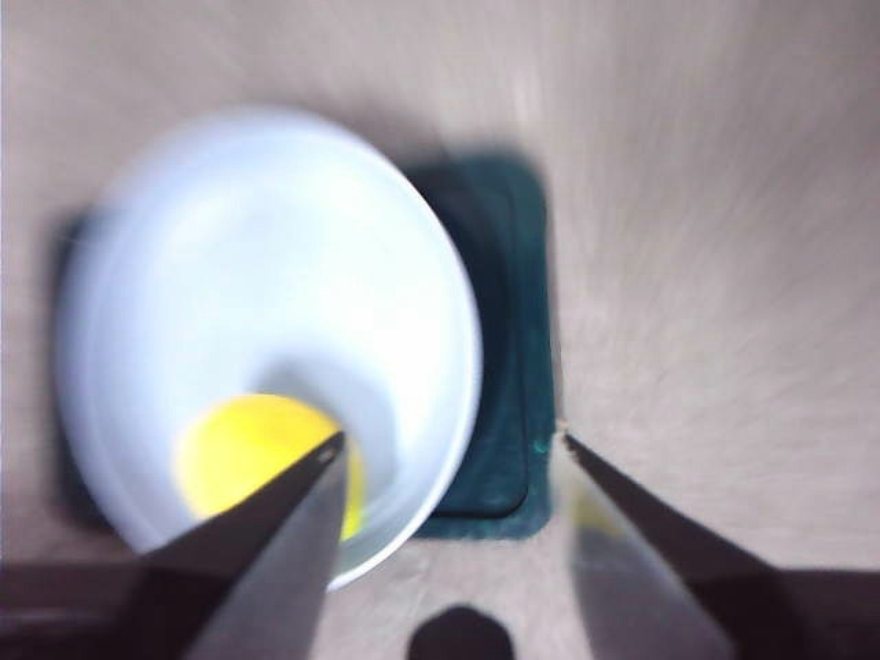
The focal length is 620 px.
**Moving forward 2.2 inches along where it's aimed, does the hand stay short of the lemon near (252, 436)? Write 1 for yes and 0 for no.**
1

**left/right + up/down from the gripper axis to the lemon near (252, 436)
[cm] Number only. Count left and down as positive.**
(+7.3, +4.6)

